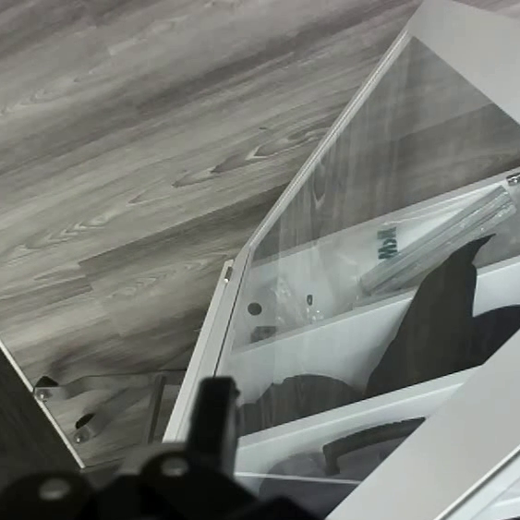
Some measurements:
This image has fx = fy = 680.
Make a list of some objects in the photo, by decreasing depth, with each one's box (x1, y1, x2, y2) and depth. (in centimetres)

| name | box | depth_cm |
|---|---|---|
| clear plastic bag | [358, 187, 517, 298] | 119.8 |
| black fabric item | [238, 374, 362, 436] | 104.8 |
| black fabric item | [366, 236, 492, 397] | 98.8 |
| black fabric item | [258, 418, 423, 517] | 80.3 |
| black plastic part | [321, 417, 424, 476] | 79.9 |

